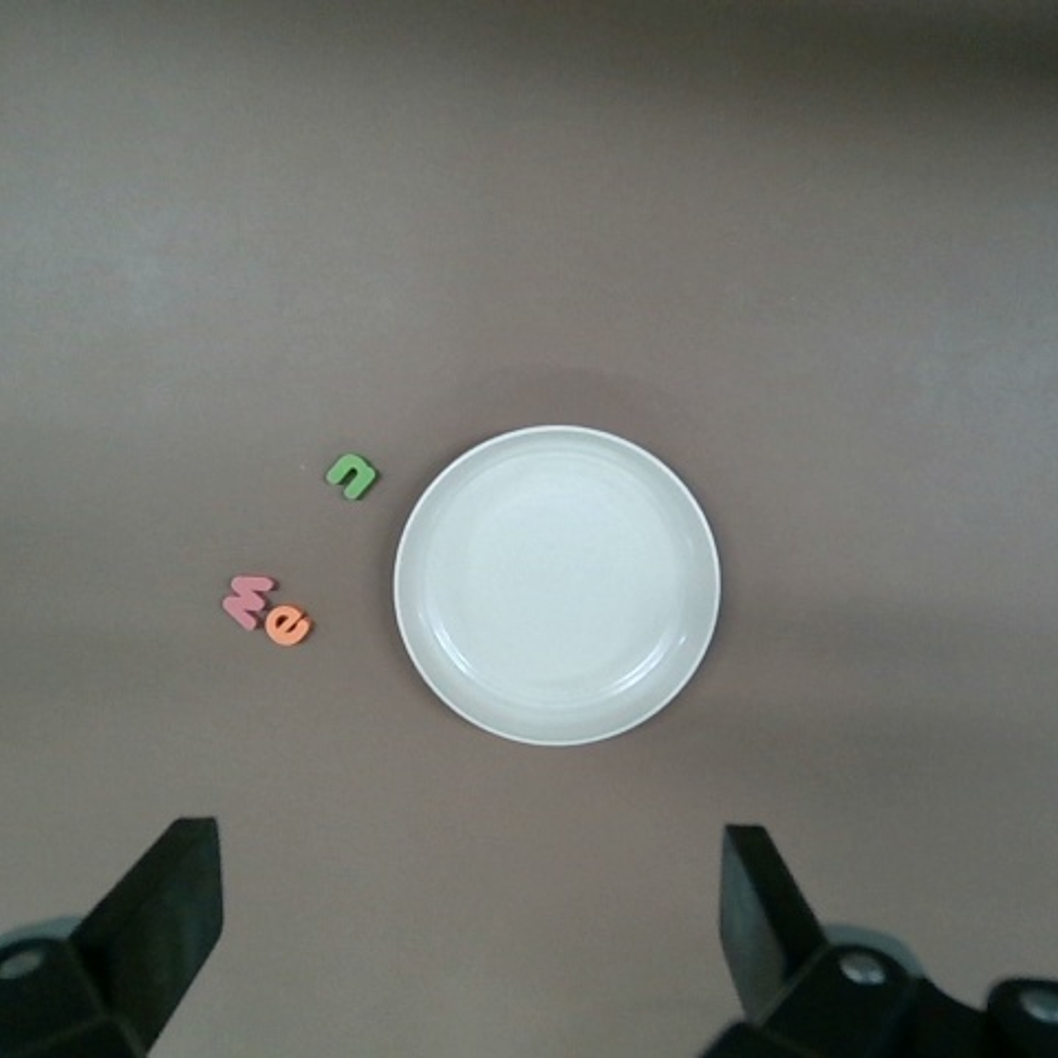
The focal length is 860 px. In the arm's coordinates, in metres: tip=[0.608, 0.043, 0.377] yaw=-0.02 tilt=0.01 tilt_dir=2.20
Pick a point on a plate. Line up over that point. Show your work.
Plate: pixel (556, 583)
Where the gripper would land: (515, 563)
Offset right in the image ≈ 0.026 m
Offset up in the image ≈ -0.012 m
Image right, in the arm's axes = (cos(yaw), sin(yaw)) = (cos(-0.02), sin(-0.02)) = (1.000, -0.020)
Image up, in the arm's axes = (-sin(yaw), cos(yaw)) = (0.020, 1.000)
Move = offset right * image right + offset up * image up = 0.026 * (1.000, -0.020) + (-0.012) * (0.020, 1.000) = (0.026, -0.013) m
Goal = tip + move = (0.608, 0.043) + (0.026, -0.013) = (0.634, 0.030) m
Distance to move = sqrt(0.026^2 + (-0.013)^2) = 0.029 m
Lined up to begin with (within 0.02 m)? 0.029 >= 0.02, so no
